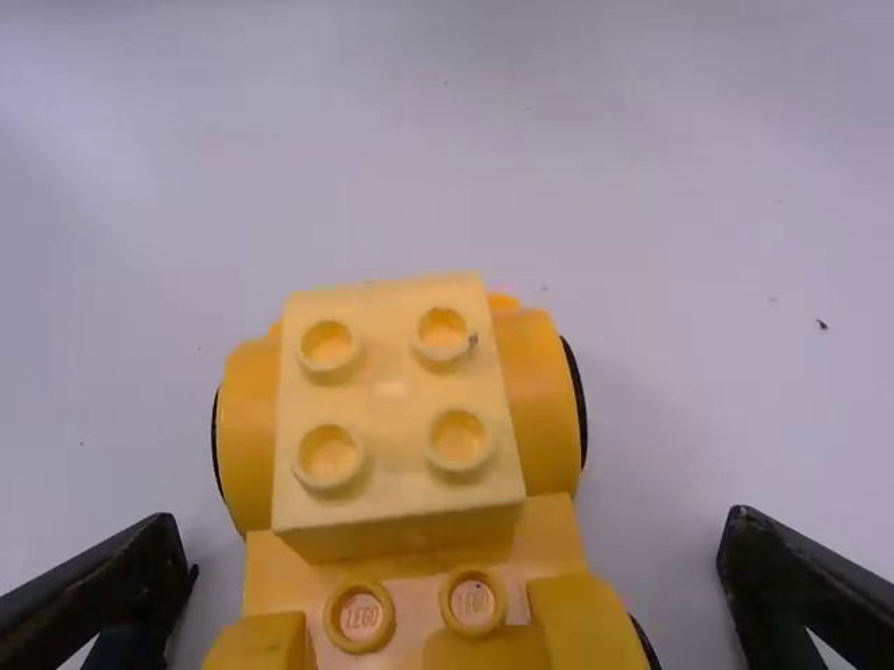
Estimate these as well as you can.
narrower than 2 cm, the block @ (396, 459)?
No
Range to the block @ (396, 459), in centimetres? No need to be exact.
About 7 cm
